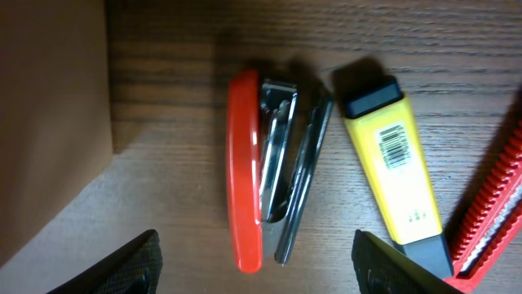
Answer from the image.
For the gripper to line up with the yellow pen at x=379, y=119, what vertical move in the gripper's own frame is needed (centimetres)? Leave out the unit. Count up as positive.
3.7
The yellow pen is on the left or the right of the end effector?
right
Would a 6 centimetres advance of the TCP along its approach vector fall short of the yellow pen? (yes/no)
no
